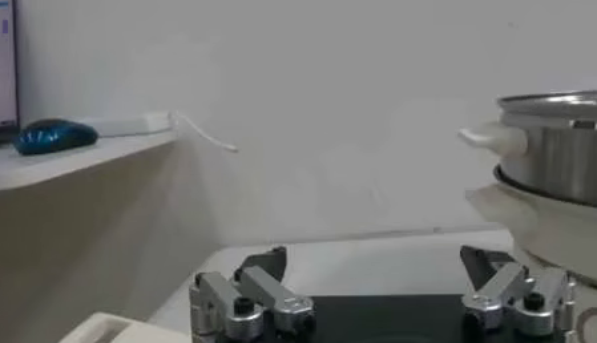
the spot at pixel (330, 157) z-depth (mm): 714
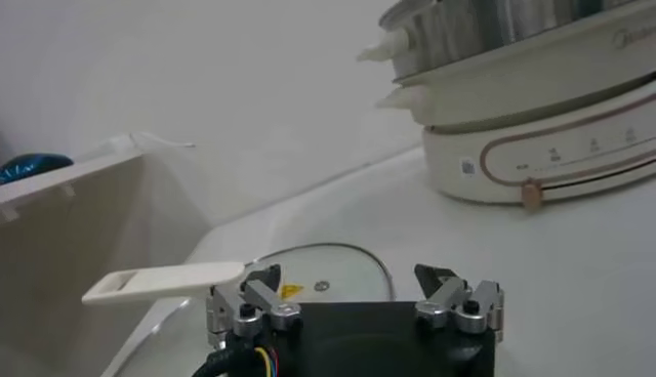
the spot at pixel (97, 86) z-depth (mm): 637
